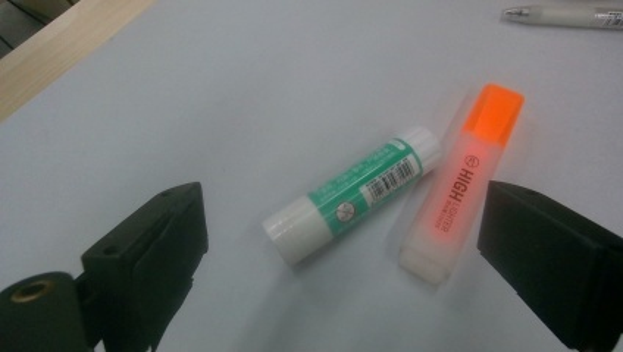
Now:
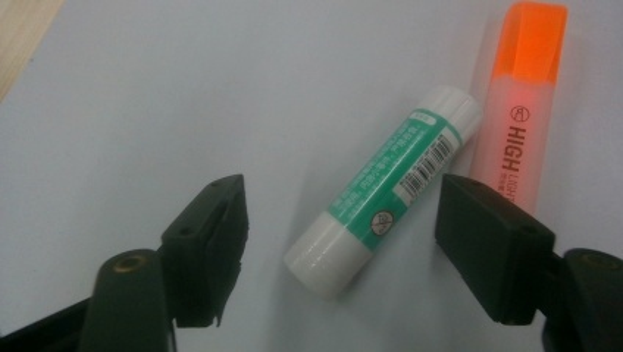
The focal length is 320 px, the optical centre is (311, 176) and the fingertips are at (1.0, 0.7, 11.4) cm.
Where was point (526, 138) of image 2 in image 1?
[472, 179]
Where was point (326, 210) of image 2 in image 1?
[305, 194]
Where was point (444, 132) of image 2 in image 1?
[409, 157]
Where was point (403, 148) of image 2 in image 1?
[375, 161]
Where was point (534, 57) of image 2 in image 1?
[491, 124]
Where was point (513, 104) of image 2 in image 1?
[468, 153]
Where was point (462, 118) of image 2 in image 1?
[425, 151]
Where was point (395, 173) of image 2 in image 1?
[365, 178]
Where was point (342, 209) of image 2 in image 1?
[317, 194]
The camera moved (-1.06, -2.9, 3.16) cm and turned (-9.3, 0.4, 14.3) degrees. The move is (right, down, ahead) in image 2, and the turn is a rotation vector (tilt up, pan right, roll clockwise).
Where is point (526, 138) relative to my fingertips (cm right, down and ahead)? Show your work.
In image 1: (472, 179)
Lens distortion: small
With the camera's turn undone = (472, 179) rotated by (9.3, -0.4, -14.3) degrees = (462, 87)
Disparity in x = 462 - 526 = -64 px
Pixels from centre = 462 - 311 = 151 px
Depth = (focal length * move right - pixels from centre * move ahead) / disparity = (320 * (-1.06) - 151 * 3.16) / (-64) = (-339.2 - 477.16) / (-64) = -816.36 / (-64) = 12.8 cm
Right of the camera = (x - centre x) * depth / focal length = (526 - 311) * 12.8 / 320 = 8.6 cm
Down from the camera = (y - centre y) * depth / focal length = (138 - 176) * 12.8 / 320 = -1.5 cm
From the fingertips = (right, down, depth) - fingertips = (8.6, -1.5, 12.8) - (1.0, 0.7, 11.4) = (7.6, -2.2, 1.4) cm
Is that point where the fingertips would close? no
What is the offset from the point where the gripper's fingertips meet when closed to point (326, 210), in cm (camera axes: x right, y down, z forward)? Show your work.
In image 1: (305, 194)
Lens distortion: small
With the camera's turn undone = (305, 194) rotated by (9.3, -0.4, -14.3) degrees = (301, 144)
Disparity in y = 144 - 210 = -66 px
Pixels from centre = 144 - 176 = -32 px
Depth = (focal length * move down - pixels from centre * move ahead) / disparity = (320 * (-2.9) - (-32) * 3.16) / (-66) = (-928 - (-101.12)) / (-66) = -826.88 / (-66) = 12.5 cm
Right of the camera = (x - centre x) * depth / focal length = (326 - 311) * 12.5 / 320 = 0.6 cm
Down from the camera = (y - centre y) * depth / focal length = (210 - 176) * 12.5 / 320 = 1.3 cm
From the fingertips = (right, down, depth) - fingertips = (0.6, 1.3, 12.5) - (1.0, 0.7, 11.4) = (-0.4, 0.6, 1.1) cm
Is that point where the fingertips would close? maybe
